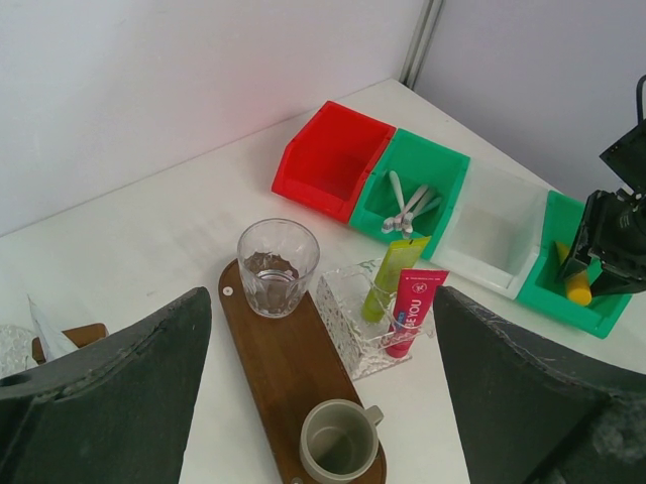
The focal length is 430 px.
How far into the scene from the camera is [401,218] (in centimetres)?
58.0

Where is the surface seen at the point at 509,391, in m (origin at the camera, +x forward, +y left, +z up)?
(0.088, -0.038, -0.031)

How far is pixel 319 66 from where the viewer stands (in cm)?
73.0

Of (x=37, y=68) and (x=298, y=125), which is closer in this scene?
(x=37, y=68)

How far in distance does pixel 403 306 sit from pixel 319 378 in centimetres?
11.8

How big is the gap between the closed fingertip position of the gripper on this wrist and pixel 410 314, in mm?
313

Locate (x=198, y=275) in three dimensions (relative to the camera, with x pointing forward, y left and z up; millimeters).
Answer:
(542, 155, -42)

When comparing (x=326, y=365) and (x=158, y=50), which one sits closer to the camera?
(x=326, y=365)

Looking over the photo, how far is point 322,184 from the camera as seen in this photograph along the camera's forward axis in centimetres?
67.8

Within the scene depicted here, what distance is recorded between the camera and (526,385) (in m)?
0.081

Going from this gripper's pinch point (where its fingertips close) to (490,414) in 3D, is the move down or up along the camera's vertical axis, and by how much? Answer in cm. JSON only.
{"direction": "down", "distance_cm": 2.2}

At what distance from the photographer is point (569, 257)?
53.2 centimetres

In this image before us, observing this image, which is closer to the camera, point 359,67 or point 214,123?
point 214,123

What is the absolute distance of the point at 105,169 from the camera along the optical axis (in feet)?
1.885

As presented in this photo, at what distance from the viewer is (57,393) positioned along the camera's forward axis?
0.065 meters

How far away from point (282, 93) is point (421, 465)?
0.571m

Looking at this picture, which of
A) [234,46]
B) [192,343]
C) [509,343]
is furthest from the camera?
[234,46]

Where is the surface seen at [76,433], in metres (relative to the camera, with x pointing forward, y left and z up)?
(0.069, 0.040, -0.031)

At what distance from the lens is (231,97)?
0.643 meters

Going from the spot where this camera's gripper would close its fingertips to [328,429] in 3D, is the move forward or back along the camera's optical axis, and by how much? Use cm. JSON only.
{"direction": "forward", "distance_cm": 25.5}

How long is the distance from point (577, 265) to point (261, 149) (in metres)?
0.485

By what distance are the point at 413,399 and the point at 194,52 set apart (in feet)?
1.639

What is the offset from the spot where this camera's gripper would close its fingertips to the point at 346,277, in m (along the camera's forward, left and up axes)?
(0.421, -0.031, -0.029)

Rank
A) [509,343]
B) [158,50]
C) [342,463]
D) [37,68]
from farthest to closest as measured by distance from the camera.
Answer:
1. [158,50]
2. [37,68]
3. [342,463]
4. [509,343]

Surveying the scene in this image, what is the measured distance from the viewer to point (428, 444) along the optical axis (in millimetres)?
457

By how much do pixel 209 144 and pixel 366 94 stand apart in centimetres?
35.2

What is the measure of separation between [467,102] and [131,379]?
0.915 meters
